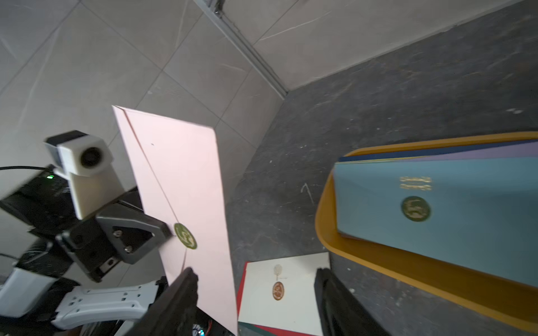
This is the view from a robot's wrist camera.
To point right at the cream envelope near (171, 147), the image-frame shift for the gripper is up.
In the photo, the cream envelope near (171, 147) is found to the left of the gripper.
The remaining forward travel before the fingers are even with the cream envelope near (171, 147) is 5.0 cm.
